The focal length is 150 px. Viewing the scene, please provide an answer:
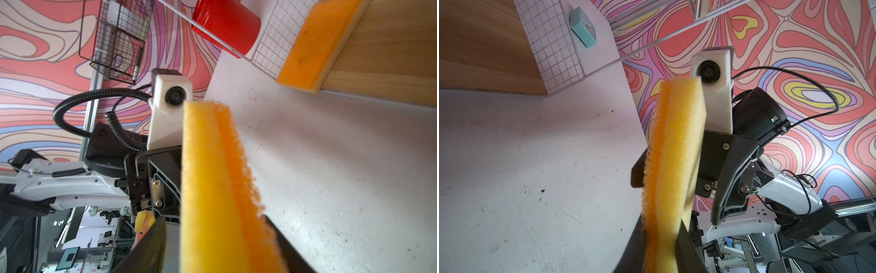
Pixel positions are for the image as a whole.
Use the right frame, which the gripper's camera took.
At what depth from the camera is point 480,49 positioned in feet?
0.535

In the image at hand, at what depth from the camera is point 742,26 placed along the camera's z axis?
2.047ft

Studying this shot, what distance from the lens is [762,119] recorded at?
7.91 inches

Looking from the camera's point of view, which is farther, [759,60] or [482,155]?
[759,60]

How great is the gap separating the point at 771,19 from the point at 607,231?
86.7cm

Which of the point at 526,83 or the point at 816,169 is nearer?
the point at 526,83

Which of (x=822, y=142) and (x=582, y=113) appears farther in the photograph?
(x=822, y=142)

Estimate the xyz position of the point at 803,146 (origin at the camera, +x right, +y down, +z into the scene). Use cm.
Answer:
(59.8, 4.8, 63.1)

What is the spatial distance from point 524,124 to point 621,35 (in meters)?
0.668

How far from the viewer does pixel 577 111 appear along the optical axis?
30.2 centimetres

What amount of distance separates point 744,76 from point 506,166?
0.754 metres

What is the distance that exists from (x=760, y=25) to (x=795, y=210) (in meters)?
0.639

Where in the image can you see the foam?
[675,153]

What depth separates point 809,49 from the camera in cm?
58.8

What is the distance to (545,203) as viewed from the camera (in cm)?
19.6

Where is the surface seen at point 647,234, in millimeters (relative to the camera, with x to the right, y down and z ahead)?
(-5, 45, 73)

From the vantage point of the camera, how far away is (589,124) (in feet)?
1.082

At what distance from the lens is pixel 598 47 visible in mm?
483
